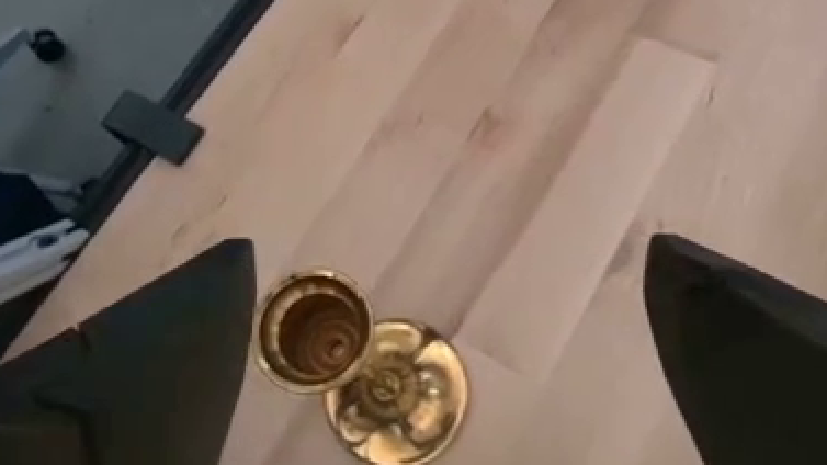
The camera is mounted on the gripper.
In its own frame, the gripper should go toward the gold candle holder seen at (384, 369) by 0.012 metres to the left and 0.157 metres down.
Only counting the approach direction, the gold candle holder is forward of the fingertip plane by 0.177 metres.
